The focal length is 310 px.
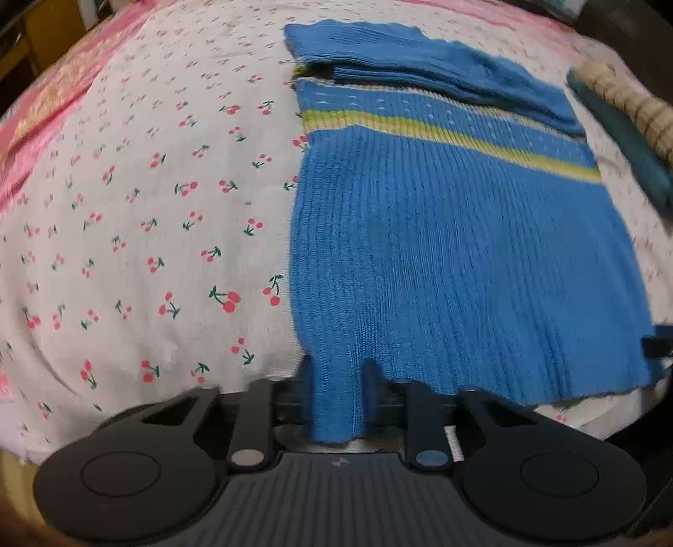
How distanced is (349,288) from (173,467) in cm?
12.9

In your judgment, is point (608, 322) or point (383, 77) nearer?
point (608, 322)

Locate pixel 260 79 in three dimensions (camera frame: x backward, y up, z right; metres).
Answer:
(-0.228, 0.190, -0.070)

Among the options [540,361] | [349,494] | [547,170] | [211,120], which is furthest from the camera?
[547,170]

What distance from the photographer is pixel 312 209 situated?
0.592 feet

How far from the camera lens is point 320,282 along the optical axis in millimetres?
168

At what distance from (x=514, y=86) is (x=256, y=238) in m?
0.324

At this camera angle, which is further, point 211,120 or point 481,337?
point 211,120

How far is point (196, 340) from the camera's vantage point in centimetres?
15.2

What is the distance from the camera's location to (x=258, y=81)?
0.227 metres

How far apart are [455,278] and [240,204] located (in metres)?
0.140

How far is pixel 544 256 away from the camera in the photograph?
19.2cm

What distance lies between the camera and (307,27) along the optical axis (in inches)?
9.90

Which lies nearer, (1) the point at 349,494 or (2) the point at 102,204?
(1) the point at 349,494

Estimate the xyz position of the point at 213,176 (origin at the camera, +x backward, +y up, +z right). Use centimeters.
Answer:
(-19.2, 7.8, -8.6)

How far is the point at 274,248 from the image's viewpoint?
0.178m

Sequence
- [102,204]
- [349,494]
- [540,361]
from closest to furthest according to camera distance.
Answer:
[349,494] < [540,361] < [102,204]

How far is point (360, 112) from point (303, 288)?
0.508ft

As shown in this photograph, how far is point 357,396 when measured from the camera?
5.91 inches

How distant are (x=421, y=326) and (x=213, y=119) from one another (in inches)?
8.50

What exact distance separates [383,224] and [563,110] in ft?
1.035

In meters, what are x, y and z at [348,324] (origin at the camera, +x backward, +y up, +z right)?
(-0.161, -0.017, 0.005)

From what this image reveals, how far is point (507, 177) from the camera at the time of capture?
0.217 meters
